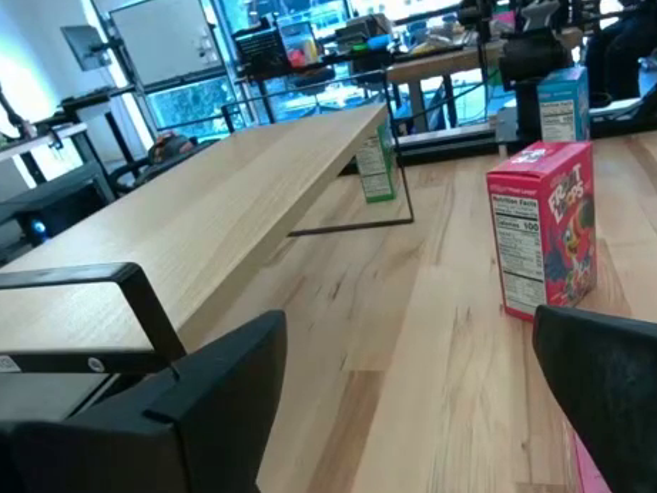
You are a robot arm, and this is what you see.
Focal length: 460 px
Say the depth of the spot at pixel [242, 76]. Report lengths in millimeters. 3295 mm
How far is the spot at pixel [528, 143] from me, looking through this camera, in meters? 0.663 m
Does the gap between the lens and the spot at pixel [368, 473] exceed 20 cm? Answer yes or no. Yes
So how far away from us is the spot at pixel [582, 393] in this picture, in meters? 0.083 m
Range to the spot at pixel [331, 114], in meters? 0.511 m
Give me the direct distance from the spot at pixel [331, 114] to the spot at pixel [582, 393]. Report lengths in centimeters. 46.4 cm
